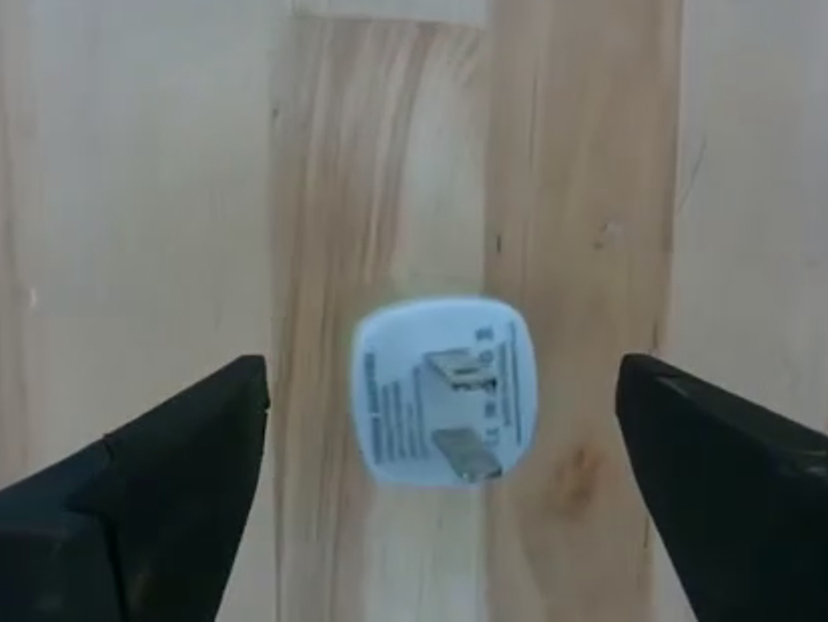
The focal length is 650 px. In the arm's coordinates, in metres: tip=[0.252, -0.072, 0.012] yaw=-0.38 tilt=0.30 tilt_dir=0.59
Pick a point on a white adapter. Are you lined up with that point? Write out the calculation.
White adapter: pixel (444, 392)
Going straight down, the gripper lands at: (448, 380)
Offset right in the image ~ -0.002 m
Offset up in the image ~ 0.000 m
Image right, in the arm's axes = (cos(yaw), sin(yaw)) = (cos(-0.38), sin(-0.38)) = (0.929, -0.371)
Image up, in the arm's axes = (-sin(yaw), cos(yaw)) = (0.371, 0.929)
Move = offset right * image right + offset up * image up = -0.002 * (0.929, -0.371) + 0.000 * (0.371, 0.929) = (-0.002, 0.001) m
Goal = tip + move = (0.252, -0.072) + (-0.002, 0.001) = (0.250, -0.071) m
Length of the move = sqrt((-0.002)**2 + 0.001**2) = 0.002 m
Lined up (within 0.02 m)? 0.002 < 0.02, so yes
